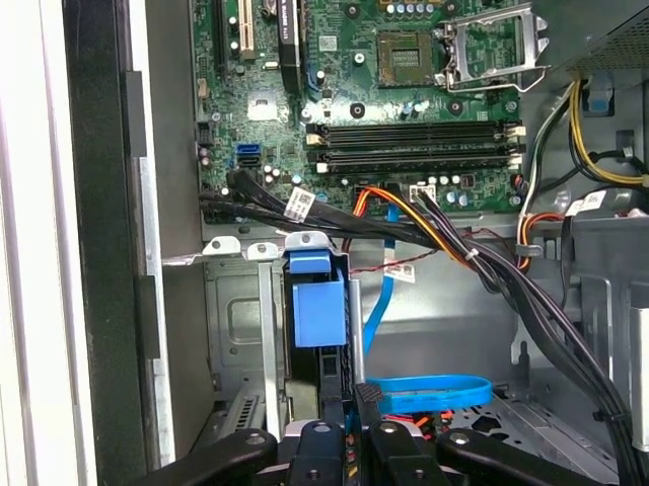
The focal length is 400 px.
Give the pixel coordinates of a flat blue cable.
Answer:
(426,389)

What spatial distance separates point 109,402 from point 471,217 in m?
0.268

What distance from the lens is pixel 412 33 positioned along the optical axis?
302 millimetres

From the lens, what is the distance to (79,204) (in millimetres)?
143

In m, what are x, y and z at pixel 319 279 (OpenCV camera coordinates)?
(-0.001, 0.014, 0.168)

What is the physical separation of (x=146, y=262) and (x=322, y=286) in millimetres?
69

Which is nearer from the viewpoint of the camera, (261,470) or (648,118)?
(261,470)

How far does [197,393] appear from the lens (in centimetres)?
26.0

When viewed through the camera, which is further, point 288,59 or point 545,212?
point 545,212

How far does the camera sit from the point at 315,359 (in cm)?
16.9

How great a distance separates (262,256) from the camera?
161 mm

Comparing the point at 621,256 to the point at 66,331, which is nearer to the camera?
the point at 621,256

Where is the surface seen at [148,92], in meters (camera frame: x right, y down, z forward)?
(-0.065, -0.058, 0.150)

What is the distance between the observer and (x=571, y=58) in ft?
0.849

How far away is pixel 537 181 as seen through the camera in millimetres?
305

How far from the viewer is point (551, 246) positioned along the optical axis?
27.1 cm

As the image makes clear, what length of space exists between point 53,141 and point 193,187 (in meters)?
0.136

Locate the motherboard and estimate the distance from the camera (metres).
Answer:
(406, 91), 0.304 metres

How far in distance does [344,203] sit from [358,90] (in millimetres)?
86
